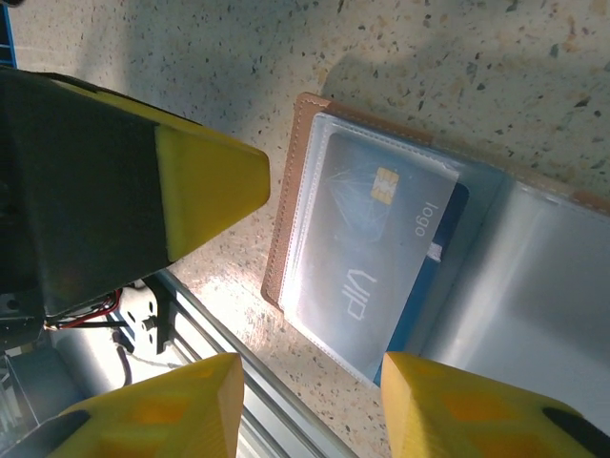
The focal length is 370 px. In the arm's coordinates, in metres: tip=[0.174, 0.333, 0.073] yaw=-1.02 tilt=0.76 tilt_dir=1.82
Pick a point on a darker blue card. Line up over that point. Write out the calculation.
Darker blue card: pixel (412, 310)
Spot straight below the gripper: (407, 306)
Gap right in the picture ≈ 0.001 m
Gap up in the picture ≈ -0.002 m
Picture right, in the arm's axes = (cos(yaw), sin(yaw)) = (cos(-1.02), sin(-1.02)) = (0.523, -0.852)
Picture up, in the arm's axes = (-sin(yaw), cos(yaw)) = (0.852, 0.523)
Move = gap right × picture right + gap up × picture up = 0.001 × (0.523, -0.852) + (-0.002) × (0.852, 0.523) = (-0.001, -0.002) m
New position = tip + move = (0.174, 0.333) + (-0.001, -0.002) = (0.173, 0.331) m
Length of the move = √((-0.001)² + (-0.002)²) = 0.002 m
Lined up to begin with (within 0.02 m)? 0.002 < 0.02, so yes
